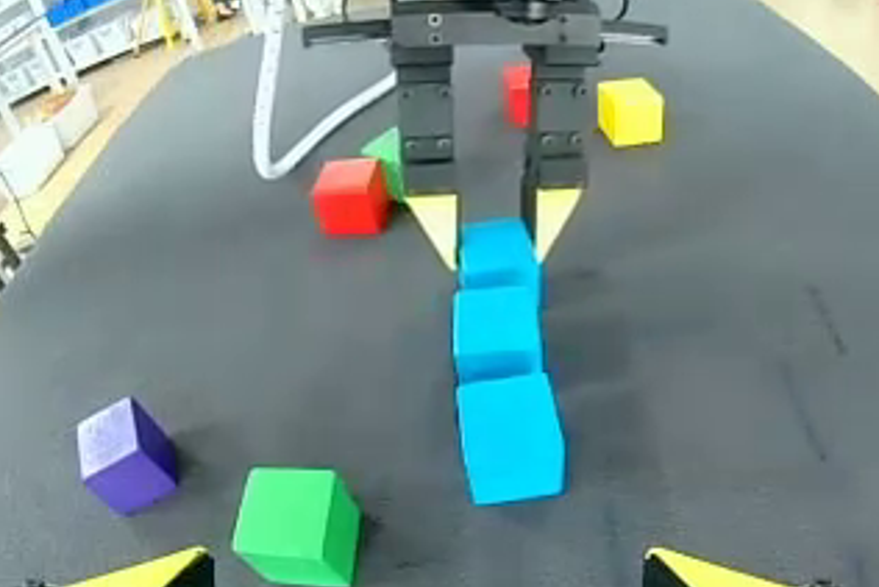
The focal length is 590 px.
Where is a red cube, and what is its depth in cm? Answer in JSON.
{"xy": [349, 193], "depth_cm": 28.1}
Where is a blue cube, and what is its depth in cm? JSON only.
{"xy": [515, 449], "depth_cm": 17.2}
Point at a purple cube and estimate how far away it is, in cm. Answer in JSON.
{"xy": [126, 449], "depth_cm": 19.1}
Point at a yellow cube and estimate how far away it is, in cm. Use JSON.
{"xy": [632, 109], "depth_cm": 30.2}
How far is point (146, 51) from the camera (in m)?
3.473
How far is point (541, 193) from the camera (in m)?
0.227
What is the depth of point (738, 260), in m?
0.248
